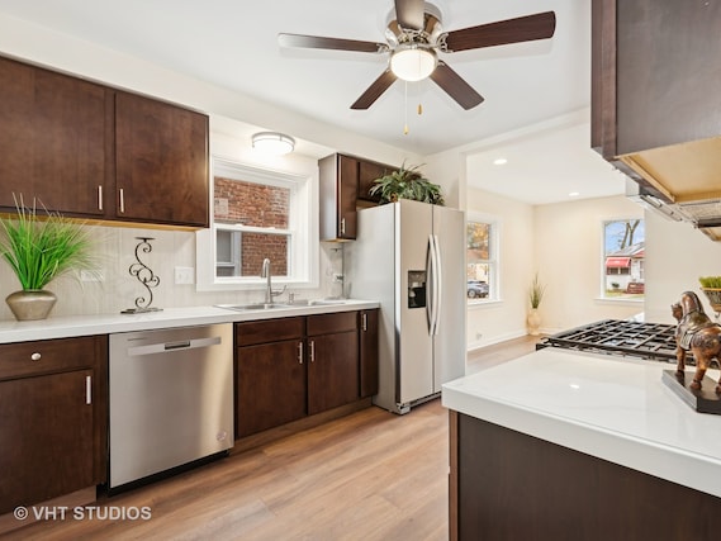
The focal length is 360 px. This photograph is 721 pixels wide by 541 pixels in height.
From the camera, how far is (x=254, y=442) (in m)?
2.50

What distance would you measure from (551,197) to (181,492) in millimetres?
6398

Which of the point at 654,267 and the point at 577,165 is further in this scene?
the point at 577,165

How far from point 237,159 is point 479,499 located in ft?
9.67

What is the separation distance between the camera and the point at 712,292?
5.42ft

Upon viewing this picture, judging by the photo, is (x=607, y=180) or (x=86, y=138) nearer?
(x=86, y=138)

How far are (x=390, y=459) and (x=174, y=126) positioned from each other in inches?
103

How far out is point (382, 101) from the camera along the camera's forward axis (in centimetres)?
282

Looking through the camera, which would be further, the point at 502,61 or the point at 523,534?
the point at 502,61

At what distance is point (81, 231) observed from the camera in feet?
7.54

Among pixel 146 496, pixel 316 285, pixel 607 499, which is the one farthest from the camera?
pixel 316 285

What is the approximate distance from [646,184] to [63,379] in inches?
95.5

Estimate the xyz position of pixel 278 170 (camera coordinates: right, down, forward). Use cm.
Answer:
(-74, -91, 328)

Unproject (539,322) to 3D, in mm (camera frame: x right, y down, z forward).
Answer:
(3344, 970, 6496)

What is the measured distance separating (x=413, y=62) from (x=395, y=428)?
8.11 feet

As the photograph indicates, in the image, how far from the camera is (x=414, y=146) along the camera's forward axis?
3785 millimetres

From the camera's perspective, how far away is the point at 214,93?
8.69 feet

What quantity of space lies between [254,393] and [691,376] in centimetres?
229

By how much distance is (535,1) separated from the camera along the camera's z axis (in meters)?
1.77

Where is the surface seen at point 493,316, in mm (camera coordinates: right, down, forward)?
(2249, 768, 5894)

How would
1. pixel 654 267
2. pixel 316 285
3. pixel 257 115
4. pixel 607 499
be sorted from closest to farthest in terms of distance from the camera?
pixel 607 499 < pixel 654 267 < pixel 257 115 < pixel 316 285

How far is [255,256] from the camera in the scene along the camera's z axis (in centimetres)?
327

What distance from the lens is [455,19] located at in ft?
6.27
